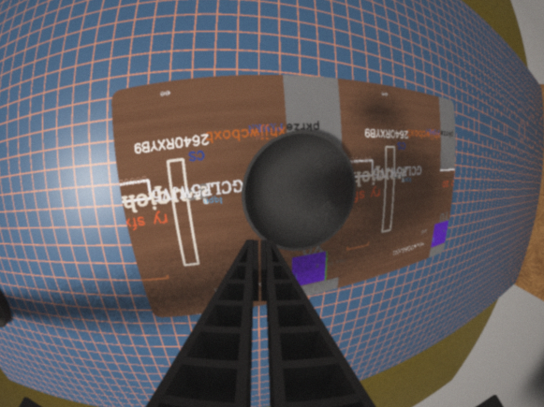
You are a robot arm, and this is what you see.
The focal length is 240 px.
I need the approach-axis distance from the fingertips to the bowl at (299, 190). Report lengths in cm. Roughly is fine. around 14 cm
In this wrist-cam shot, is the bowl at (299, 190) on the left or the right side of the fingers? right
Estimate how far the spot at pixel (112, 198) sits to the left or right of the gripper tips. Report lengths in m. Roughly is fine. 0.15 m left
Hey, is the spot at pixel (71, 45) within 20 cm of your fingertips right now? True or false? false
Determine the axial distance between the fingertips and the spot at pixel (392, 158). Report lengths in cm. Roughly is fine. around 17 cm
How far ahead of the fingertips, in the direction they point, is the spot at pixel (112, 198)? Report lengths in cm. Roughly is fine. around 10 cm
